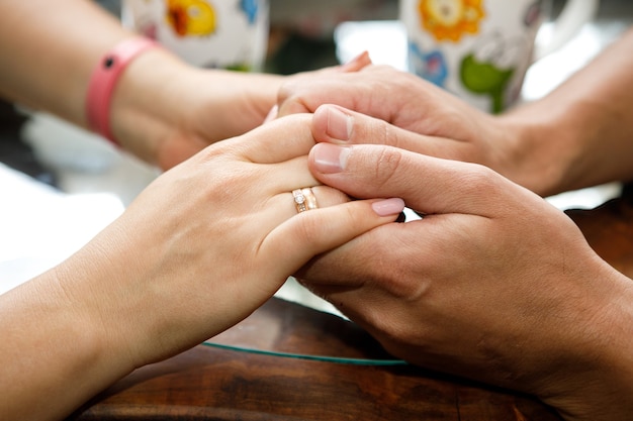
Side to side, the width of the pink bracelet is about 1.4cm.
